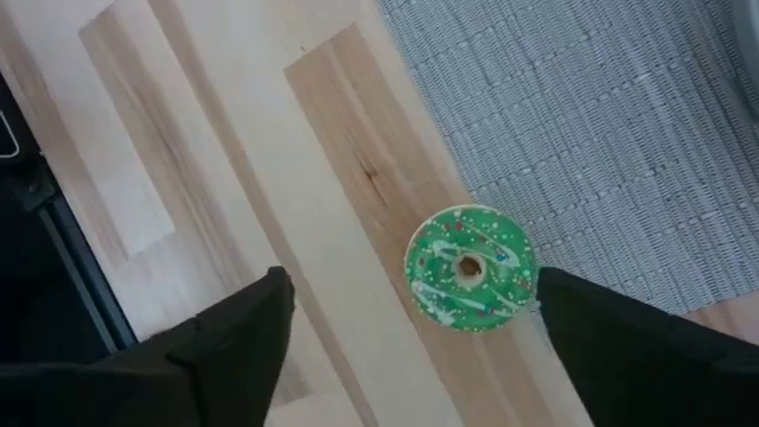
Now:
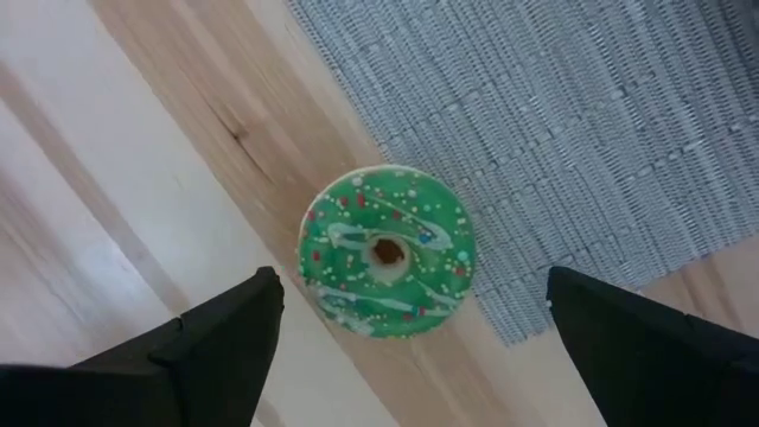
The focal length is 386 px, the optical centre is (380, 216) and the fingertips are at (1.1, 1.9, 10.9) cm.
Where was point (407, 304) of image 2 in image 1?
[481, 304]
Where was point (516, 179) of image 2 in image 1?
[569, 226]
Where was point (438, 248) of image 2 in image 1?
[509, 265]
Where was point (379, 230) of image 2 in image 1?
[467, 249]
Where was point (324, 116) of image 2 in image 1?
[434, 168]
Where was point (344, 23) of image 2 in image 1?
[456, 107]
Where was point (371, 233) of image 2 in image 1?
[461, 250]
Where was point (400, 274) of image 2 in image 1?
[477, 283]
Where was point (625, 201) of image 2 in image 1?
[653, 251]
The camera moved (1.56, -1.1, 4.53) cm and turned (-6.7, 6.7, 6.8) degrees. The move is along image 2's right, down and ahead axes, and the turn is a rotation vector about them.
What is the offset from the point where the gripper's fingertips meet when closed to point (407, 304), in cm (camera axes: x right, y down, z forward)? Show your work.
In image 1: (481, 304)
Lens distortion: small
Corrected for the turn = (481, 304) rotated by (6.7, -6.7, -6.8) degrees = (439, 247)
Parallax in y = 247 − 304 = -57 px
Pixels from centre = 247 − 216 = 31 px
Depth = (focal length × move down − pixels from centre × move ahead) / parallax = (386 × (-1.1) − 31 × 4.53) / (-57) = (-424.6 − 140.43) / (-57) = -565.03 / (-57) = 9.9 cm
Right of the camera = (x − centre x) × depth / focal length = (407 − 380) × 9.9 / 386 = 0.7 cm
Down from the camera = (y − centre y) × depth / focal length = (304 − 216) × 9.9 / 386 = 2.3 cm
From the fingertips = (right, down, depth) − fingertips = (0.7, 2.3, 9.9) − (1.1, 1.9, 10.9) = (-0.4, 0.4, -1.0) cm
Is that point where the fingertips would close? yes
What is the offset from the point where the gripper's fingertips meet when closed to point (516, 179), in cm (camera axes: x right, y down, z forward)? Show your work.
In image 1: (569, 226)
Lens distortion: small
Corrected for the turn = (569, 226) rotated by (6.7, -6.7, -6.8) degrees = (514, 162)
Parallax in y = 162 − 179 = -17 px
Pixels from centre = 162 − 216 = -54 px
Depth = (focal length × move down − pixels from centre × move ahead) / parallax = (386 × (-1.1) − (-54) × 4.53) / (-17) = (-424.6 − (-244.62)) / (-17) = -179.98 / (-17) = 10.6 cm
Right of the camera = (x − centre x) × depth / focal length = (516 − 380) × 10.6 / 386 = 3.7 cm
Down from the camera = (y − centre y) × depth / focal length = (179 − 216) × 10.6 / 386 = -1.0 cm
From the fingertips = (right, down, depth) − fingertips = (3.7, -1.0, 10.6) − (1.1, 1.9, 10.9) = (2.6, -2.9, -0.3) cm
Is that point where the fingertips would close? no
